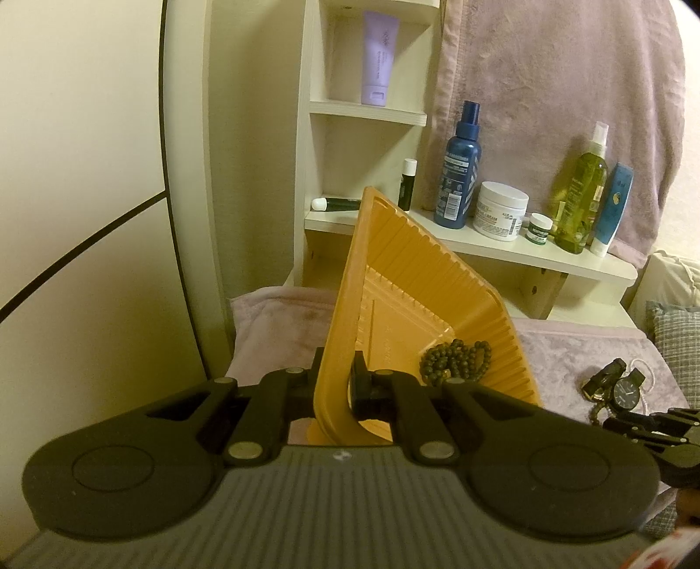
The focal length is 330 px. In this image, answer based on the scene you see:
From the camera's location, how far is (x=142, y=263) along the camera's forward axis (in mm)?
386

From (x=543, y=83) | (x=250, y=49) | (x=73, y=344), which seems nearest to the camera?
(x=73, y=344)

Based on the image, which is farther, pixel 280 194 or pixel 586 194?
pixel 280 194

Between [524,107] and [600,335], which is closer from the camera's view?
[524,107]

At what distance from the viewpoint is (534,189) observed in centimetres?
36.7

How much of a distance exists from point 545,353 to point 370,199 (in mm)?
281

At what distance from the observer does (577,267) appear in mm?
333

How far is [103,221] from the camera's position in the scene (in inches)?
11.63

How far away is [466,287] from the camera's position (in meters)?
0.340

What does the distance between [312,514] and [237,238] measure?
1.674 feet

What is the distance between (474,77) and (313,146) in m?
0.216

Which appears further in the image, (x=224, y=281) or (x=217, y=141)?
(x=224, y=281)

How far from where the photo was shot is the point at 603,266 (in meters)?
0.342

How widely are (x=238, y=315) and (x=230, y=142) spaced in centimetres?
25.1

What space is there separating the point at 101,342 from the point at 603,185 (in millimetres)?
664

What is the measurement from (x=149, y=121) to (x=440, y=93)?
1.217 feet

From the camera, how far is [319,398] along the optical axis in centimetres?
9.0

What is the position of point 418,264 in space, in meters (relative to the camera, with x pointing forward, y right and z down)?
(0.328, 0.079, -0.015)

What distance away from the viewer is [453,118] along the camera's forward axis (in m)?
0.342

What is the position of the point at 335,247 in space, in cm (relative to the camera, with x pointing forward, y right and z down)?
(44.7, -0.9, -4.2)

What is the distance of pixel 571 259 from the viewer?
0.344 metres

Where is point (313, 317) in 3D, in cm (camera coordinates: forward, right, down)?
(36.3, -3.3, 4.5)

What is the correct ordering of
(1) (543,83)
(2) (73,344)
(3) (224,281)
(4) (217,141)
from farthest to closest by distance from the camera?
(3) (224,281) > (4) (217,141) > (1) (543,83) > (2) (73,344)
